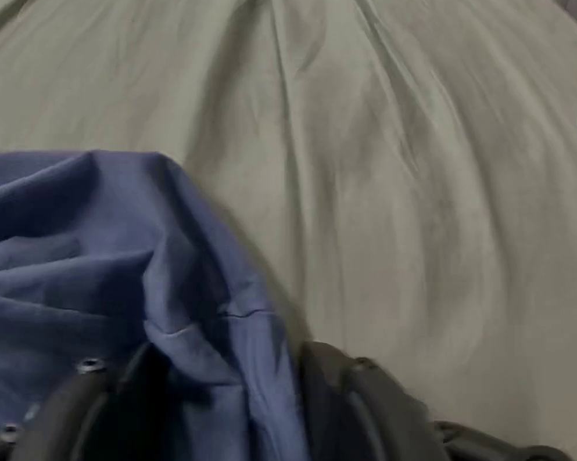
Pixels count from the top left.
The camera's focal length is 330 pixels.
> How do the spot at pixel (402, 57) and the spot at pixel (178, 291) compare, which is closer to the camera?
the spot at pixel (178, 291)
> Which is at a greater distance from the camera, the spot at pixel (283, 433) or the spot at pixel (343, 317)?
the spot at pixel (343, 317)
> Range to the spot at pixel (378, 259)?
0.133m
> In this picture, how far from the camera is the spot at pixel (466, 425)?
0.106m
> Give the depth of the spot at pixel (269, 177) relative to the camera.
0.142m
